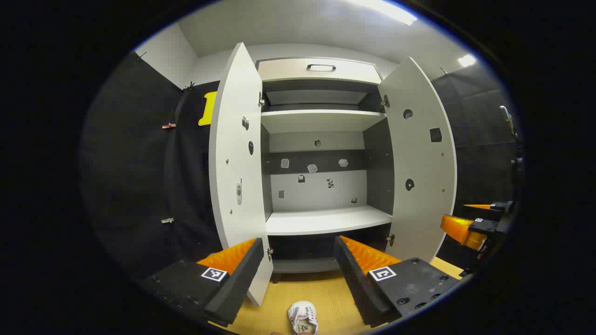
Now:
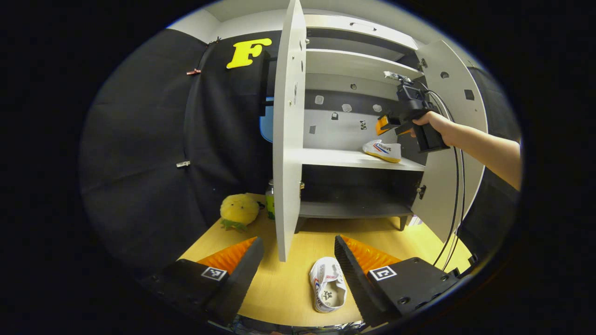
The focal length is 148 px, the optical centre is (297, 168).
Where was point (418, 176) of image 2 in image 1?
[387, 227]
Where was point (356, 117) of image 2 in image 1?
[323, 177]
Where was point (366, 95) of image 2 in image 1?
[331, 151]
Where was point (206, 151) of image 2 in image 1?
[187, 210]
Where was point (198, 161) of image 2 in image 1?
[180, 219]
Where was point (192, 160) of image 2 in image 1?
[175, 218]
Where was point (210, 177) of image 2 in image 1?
[193, 234]
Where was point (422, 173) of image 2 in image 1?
[389, 224]
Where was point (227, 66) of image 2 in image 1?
[199, 123]
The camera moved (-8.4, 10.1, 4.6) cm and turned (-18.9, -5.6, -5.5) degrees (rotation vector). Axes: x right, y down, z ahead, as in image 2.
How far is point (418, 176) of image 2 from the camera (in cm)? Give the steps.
Match in image 1: (387, 227)
Lens distortion: too large to triangulate
Estimated depth ≈ 42.7 cm
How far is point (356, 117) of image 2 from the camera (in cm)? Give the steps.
Match in image 1: (323, 177)
Lens distortion: too large to triangulate
Estimated depth ≈ 64.0 cm
